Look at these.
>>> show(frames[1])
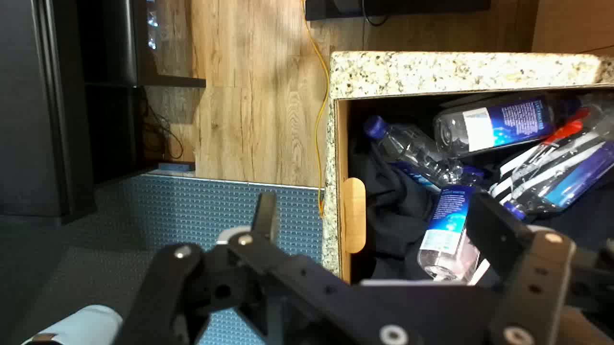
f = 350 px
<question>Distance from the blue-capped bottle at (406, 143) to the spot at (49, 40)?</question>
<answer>36.4 in</answer>
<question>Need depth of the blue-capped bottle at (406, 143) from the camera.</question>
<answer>19.7 in</answer>
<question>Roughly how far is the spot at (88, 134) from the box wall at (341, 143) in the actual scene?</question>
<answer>35.8 in</answer>
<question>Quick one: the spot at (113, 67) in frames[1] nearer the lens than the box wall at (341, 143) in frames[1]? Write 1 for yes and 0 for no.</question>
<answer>0</answer>
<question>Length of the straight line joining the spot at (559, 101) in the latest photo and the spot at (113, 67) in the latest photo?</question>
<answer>46.0 in</answer>
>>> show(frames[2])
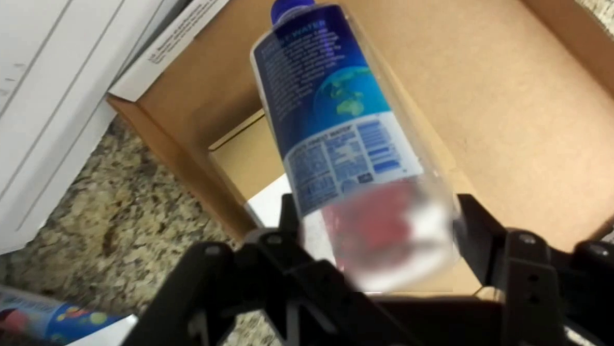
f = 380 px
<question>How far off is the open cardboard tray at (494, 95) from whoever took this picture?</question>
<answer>13.2 in</answer>
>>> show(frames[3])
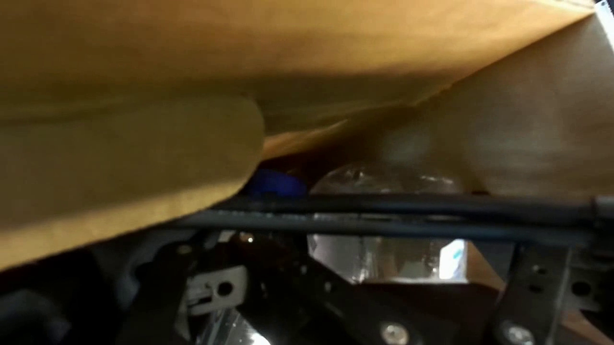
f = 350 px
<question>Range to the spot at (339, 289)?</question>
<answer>3.4 in</answer>
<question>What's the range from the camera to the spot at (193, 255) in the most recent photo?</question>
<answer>4.2 in</answer>
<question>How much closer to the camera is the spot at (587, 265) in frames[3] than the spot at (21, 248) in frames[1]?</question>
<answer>72.9 in</answer>
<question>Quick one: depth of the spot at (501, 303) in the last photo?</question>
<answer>3.1 in</answer>
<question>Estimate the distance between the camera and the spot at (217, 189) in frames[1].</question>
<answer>66.1 in</answer>
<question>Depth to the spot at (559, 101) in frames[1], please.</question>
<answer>17.7 in</answer>
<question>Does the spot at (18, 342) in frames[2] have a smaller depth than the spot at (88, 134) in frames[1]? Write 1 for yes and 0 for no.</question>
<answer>1</answer>
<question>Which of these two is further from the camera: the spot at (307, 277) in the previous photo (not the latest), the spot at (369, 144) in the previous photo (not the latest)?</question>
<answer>the spot at (369, 144) in the previous photo (not the latest)</answer>
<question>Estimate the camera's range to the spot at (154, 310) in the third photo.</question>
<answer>3.3 in</answer>
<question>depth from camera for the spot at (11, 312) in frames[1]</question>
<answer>82.3 in</answer>
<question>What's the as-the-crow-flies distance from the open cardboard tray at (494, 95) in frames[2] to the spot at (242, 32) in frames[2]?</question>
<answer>9.2 in</answer>
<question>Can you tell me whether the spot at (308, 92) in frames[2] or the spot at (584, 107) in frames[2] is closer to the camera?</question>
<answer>the spot at (308, 92) in frames[2]</answer>
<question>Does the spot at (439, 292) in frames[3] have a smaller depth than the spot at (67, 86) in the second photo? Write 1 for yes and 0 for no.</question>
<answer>1</answer>
